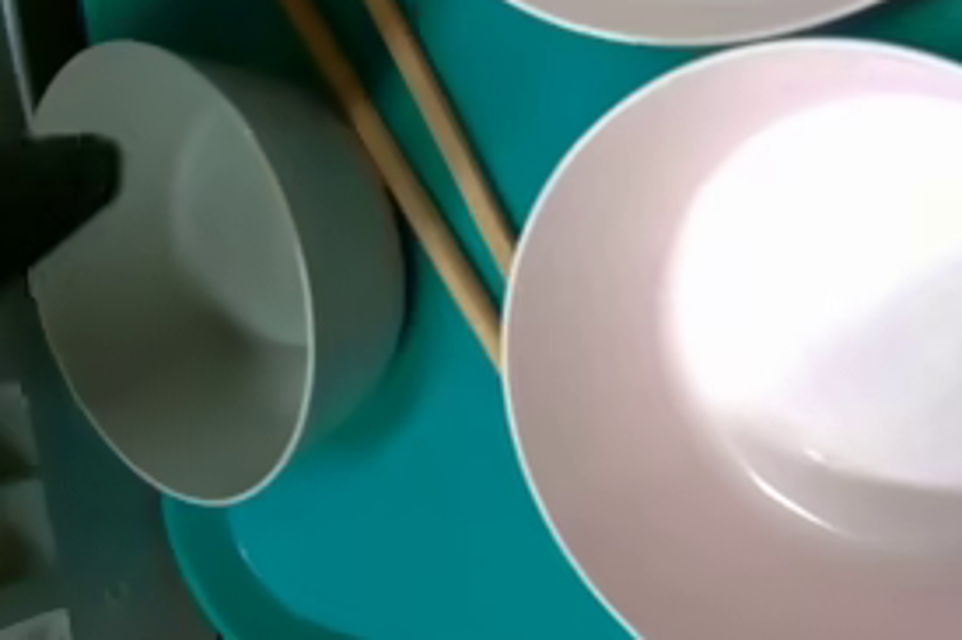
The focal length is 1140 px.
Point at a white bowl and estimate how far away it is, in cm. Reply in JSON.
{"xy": [215, 295], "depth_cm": 34.4}
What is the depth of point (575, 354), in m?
0.227
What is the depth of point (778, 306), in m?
0.229
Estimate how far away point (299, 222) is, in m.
0.251
